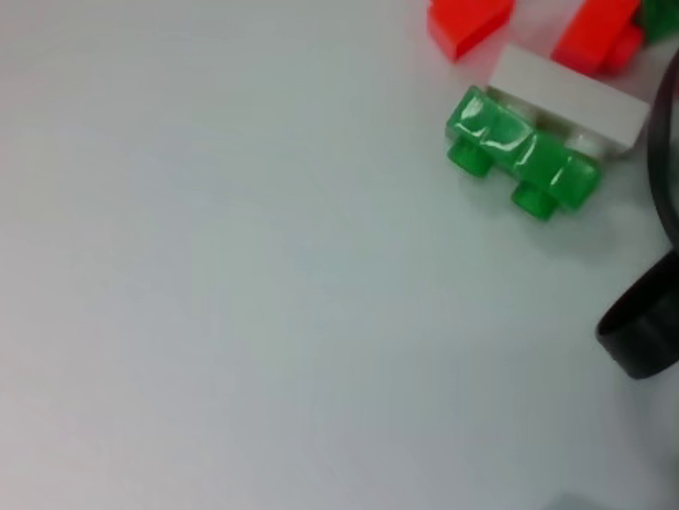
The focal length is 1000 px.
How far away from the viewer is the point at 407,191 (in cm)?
21.4

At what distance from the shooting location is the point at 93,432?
217 millimetres

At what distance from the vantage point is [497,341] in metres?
0.21

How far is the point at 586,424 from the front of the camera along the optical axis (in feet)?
0.69

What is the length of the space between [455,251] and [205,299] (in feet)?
0.18

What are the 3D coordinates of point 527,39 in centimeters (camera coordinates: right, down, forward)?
(4.0, -4.6, 21.2)

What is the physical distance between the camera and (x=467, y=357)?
0.21 m

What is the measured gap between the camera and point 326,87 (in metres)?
0.22

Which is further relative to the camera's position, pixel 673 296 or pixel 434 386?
pixel 434 386

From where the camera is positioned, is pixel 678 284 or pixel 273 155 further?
pixel 273 155

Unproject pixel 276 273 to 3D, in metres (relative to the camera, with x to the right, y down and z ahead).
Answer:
(-0.013, 0.004, 0.215)

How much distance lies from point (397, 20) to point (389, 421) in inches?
3.36

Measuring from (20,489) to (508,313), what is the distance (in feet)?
0.35

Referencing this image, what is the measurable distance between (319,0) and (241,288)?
0.06 metres

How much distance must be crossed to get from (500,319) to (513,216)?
0.072 feet

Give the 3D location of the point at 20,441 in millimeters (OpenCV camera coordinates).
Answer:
(-66, 38, 218)

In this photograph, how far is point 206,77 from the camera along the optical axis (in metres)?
0.22

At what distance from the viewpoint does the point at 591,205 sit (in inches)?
8.31

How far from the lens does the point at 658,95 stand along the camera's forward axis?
20.2 cm

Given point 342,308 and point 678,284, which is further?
point 342,308
